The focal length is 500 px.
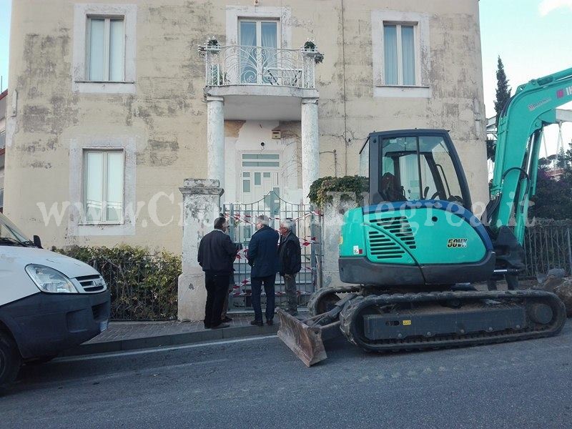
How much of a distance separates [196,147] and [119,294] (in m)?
5.46

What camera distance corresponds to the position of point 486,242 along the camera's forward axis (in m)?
6.21

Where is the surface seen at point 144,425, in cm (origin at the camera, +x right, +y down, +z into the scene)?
(-114, 171, 406)

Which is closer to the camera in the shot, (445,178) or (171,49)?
(445,178)

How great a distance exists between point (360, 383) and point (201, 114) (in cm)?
1001

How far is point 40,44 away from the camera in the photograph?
13.2 meters

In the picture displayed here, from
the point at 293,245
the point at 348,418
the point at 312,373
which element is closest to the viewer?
the point at 348,418

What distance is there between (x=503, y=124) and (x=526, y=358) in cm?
347

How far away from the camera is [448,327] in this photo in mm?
5914

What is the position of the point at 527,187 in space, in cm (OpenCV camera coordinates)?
(346, -38, 720)

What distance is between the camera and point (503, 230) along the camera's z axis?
22.4 ft

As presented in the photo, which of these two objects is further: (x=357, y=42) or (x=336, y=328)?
(x=357, y=42)

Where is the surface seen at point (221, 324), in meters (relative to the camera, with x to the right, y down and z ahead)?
(-1.05, 1.79, 8.10)

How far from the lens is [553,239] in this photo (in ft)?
38.6

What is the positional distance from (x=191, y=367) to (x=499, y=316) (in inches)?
148

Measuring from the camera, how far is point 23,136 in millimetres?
12969

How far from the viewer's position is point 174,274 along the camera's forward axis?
9078mm

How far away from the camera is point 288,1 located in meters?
13.8

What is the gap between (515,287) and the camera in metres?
6.73

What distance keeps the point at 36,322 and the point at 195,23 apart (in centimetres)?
1050

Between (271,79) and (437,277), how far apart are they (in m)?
8.23

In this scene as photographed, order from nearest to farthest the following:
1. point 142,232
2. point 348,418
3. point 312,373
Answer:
point 348,418 < point 312,373 < point 142,232

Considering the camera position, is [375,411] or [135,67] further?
[135,67]
